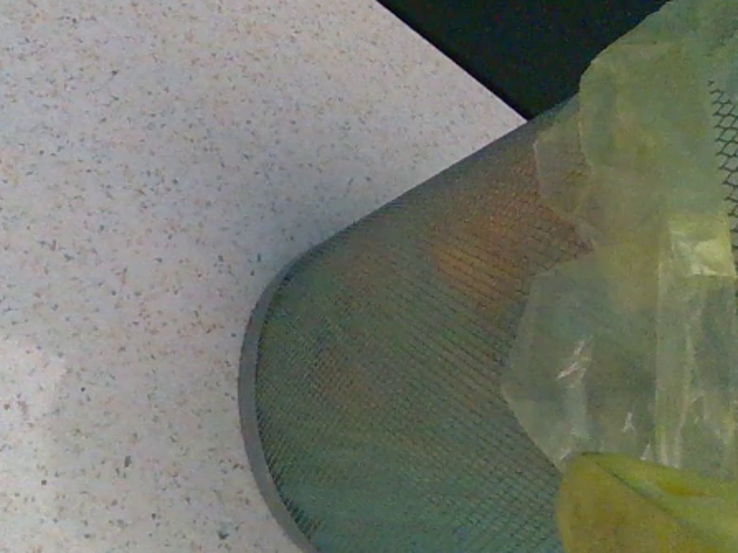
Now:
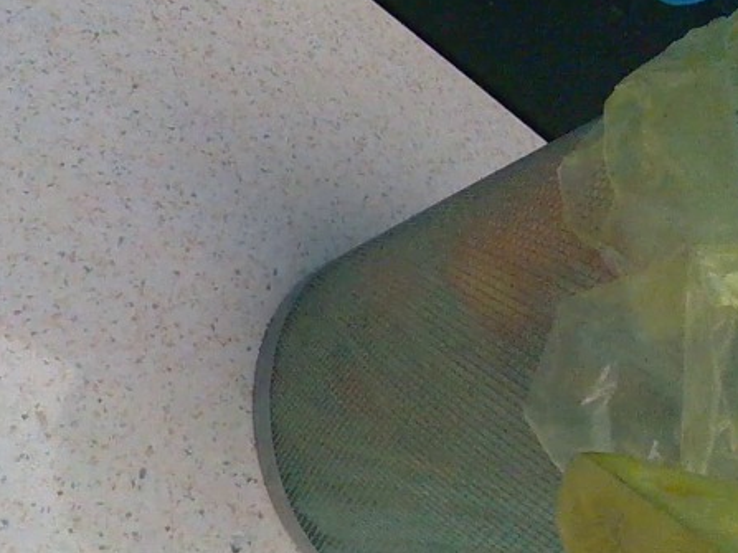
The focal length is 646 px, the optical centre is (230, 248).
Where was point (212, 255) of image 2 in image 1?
[195, 241]
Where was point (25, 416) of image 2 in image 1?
[7, 406]
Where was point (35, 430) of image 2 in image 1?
[17, 419]
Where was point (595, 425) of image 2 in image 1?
[571, 399]
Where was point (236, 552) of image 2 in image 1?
[224, 538]
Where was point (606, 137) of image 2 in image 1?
[582, 112]
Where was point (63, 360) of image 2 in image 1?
[45, 349]
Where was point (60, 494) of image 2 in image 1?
[44, 483]
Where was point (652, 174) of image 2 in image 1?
[626, 146]
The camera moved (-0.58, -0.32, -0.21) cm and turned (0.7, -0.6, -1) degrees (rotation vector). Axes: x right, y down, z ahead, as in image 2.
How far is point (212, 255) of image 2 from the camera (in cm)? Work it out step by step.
Match in image 1: (195, 241)
Lens distortion: small
Without the rotation = (195, 241) rotated by (-0.7, 0.6, 1) degrees = (202, 248)
Shift in x = 202 - 212 = -10 px
Pixels from centre = 202 - 230 = -28 px
Depth = (focal length · move right - pixels from centre · move ahead) / shift = (646 · (-0.58) - (-28) · (-0.21)) / (-10) = (-374.68 - 5.88) / (-10) = -380.56 / (-10) = 38.1 cm
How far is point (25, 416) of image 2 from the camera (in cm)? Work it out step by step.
Match in image 1: (7, 406)
Lens distortion: small
Without the rotation = (7, 406) rotated by (-0.7, 0.6, 1) degrees = (11, 410)
Shift in x = 11 - 25 = -14 px
Pixels from centre = 11 - 230 = -219 px
Depth = (focal length · move right - pixels from centre · move ahead) / shift = (646 · (-0.58) - (-219) · (-0.21)) / (-14) = (-374.68 - 45.99) / (-14) = -420.67 / (-14) = 30.0 cm
